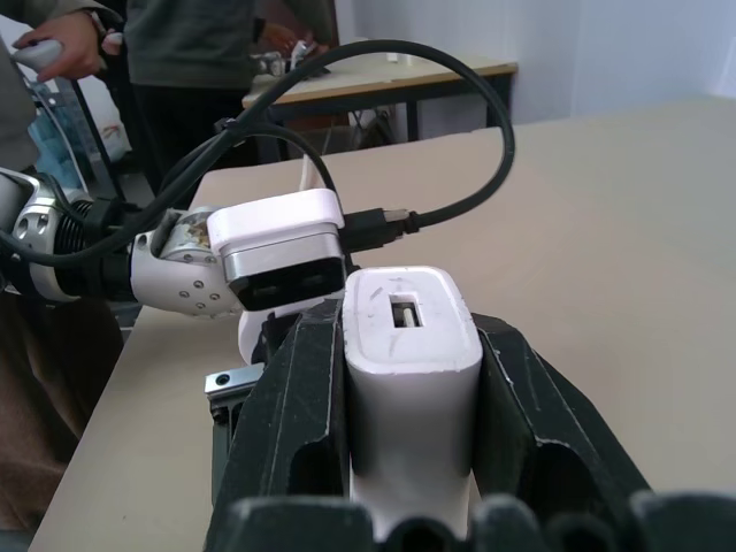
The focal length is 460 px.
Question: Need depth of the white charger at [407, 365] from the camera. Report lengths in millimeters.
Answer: The white charger at [407, 365] sits 69 mm from the camera.

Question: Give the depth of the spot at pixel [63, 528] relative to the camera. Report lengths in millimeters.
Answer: The spot at pixel [63, 528] has a depth from the camera of 197 mm.

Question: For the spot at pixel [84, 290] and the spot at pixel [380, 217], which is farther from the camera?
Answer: Given the spot at pixel [84, 290] and the spot at pixel [380, 217], the farther one from the lens is the spot at pixel [84, 290].

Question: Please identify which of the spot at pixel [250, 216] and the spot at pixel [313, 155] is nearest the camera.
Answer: Of the spot at pixel [313, 155] and the spot at pixel [250, 216], the one nearer the lens is the spot at pixel [250, 216].

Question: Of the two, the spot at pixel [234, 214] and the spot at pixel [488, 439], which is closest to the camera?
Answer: Measured from the camera, the closer of the spot at pixel [234, 214] and the spot at pixel [488, 439] is the spot at pixel [488, 439].

